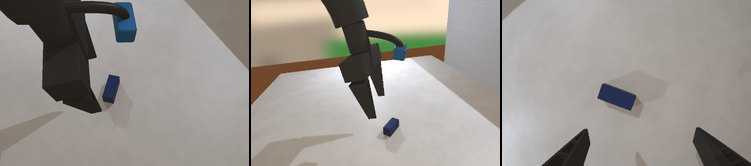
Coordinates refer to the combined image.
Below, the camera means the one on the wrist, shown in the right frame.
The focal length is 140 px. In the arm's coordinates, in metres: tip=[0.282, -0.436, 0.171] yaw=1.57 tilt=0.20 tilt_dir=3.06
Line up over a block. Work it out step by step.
Block: pixel (616, 96)
Going straight down, the gripper lands at: (637, 111)
Offset right in the image ≈ -0.030 m
Offset up in the image ≈ 0.028 m
Image right, in the arm's axes = (cos(yaw), sin(yaw)) = (cos(1.57), sin(1.57)) = (0.001, 1.000)
Image up, in the arm's axes = (-sin(yaw), cos(yaw)) = (-1.000, 0.001)
Move = offset right * image right + offset up * image up = -0.030 * (0.001, 1.000) + 0.028 * (-1.000, 0.001) = (-0.028, -0.030) m
New position = tip + move = (0.282, -0.436) + (-0.028, -0.030) = (0.254, -0.466) m
Distance to move = sqrt((-0.028)^2 + (-0.030)^2) = 0.041 m
Lined up before moving (within 0.02 m)? 0.041 >= 0.02, so no
